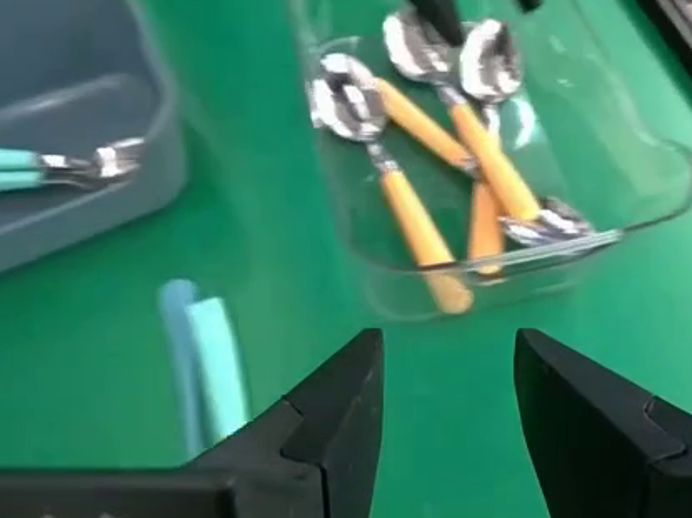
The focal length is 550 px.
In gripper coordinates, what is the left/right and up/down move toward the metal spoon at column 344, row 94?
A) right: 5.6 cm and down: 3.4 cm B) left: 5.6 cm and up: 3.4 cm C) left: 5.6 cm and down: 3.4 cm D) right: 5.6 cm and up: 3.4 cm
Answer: B
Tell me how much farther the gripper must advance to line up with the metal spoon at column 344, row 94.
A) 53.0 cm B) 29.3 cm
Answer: B
